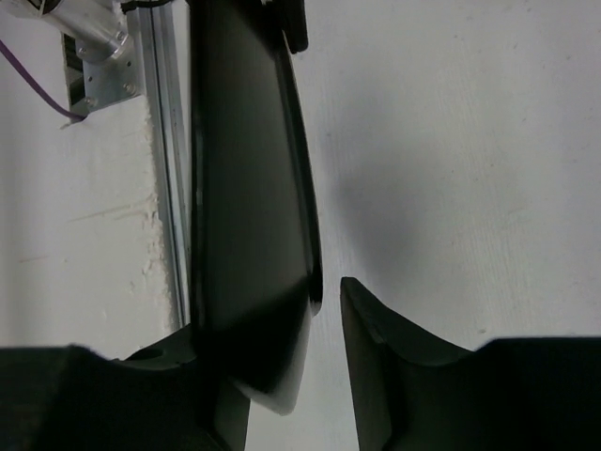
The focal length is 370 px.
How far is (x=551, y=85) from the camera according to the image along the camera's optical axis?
29.4 cm

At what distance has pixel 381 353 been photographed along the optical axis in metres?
0.074

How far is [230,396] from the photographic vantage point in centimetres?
8.6

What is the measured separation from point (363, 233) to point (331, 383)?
14.3cm

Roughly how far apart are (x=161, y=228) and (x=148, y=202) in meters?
0.034

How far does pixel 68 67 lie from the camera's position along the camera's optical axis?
0.466 m

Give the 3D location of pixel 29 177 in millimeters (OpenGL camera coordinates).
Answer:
(-363, 67, -481)

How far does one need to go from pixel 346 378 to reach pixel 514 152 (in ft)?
0.801

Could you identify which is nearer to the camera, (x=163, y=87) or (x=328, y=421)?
(x=328, y=421)

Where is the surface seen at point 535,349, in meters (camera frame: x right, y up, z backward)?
(0.022, -0.012, -0.035)

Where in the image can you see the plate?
[249, 216]

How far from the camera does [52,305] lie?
0.458 meters

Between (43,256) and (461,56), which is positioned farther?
(43,256)

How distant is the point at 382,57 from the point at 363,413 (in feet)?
1.059

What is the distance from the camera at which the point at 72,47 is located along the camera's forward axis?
1.528ft

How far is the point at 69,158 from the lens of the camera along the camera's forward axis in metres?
0.458

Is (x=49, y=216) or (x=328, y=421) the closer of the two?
(x=328, y=421)

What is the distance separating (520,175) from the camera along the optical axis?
0.299 metres
